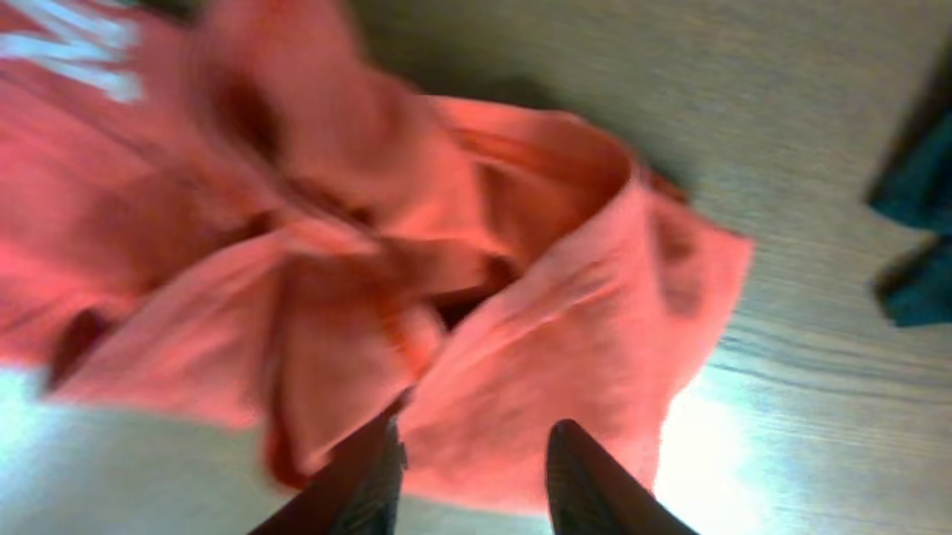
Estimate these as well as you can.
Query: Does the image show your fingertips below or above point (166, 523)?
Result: above
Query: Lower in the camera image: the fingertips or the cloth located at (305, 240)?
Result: the fingertips
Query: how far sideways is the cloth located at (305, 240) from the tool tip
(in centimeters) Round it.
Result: left by 5 cm
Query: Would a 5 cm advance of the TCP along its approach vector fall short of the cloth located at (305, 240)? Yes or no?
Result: yes
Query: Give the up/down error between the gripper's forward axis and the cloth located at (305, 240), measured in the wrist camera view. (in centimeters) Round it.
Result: up by 2 cm
